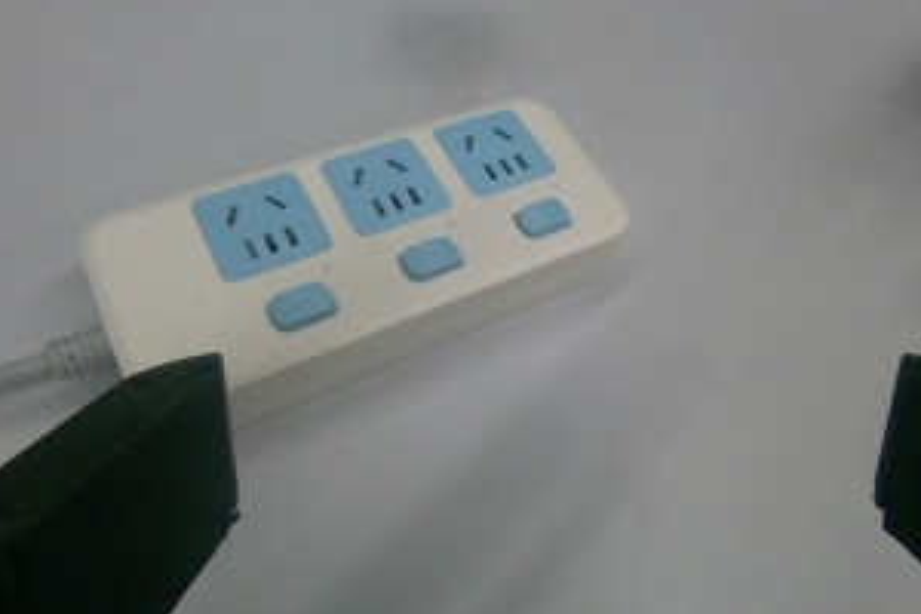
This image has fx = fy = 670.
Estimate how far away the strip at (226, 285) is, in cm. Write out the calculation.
True size ~ 7.2 cm
Edge pixels: (197, 191), (266, 411)
Size in pixels = sqrt((266 - 197)**2 + (411 - 191)**2) = 231 px
Distance = focal length * true size / size in pixels = 670 * 7.2 / 231 = 20.9 cm
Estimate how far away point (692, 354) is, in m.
0.24
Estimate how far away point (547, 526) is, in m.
0.20
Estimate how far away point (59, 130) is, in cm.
25.0
